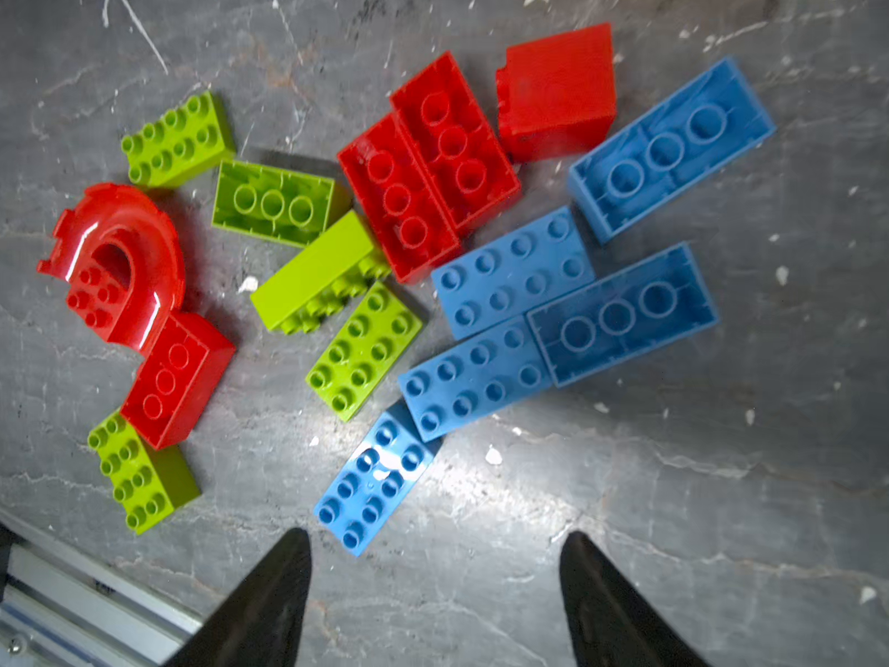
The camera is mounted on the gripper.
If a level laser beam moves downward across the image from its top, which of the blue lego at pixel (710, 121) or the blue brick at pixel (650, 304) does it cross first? The blue lego
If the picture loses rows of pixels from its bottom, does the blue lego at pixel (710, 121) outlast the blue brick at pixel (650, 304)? Yes
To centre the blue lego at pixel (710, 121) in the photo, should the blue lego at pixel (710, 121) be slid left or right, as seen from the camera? Left
